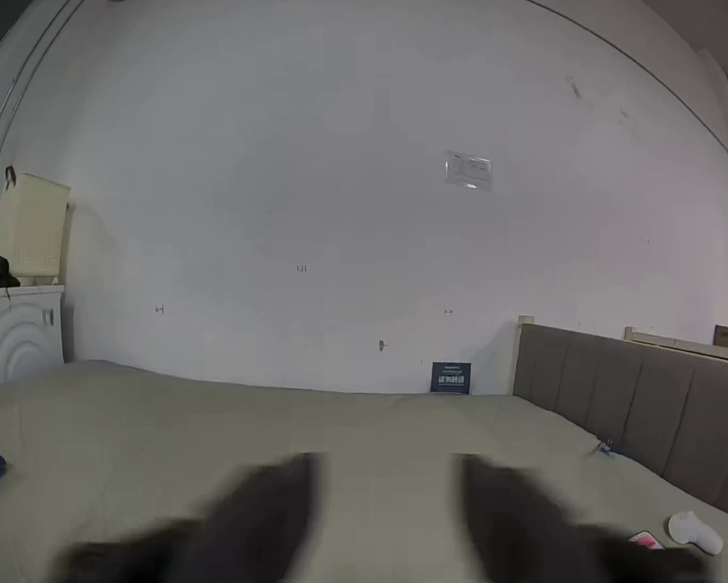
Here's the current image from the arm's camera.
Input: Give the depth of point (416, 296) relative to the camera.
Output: 1201mm.
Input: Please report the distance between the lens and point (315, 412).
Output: 872mm.
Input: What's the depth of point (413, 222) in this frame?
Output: 1203mm.
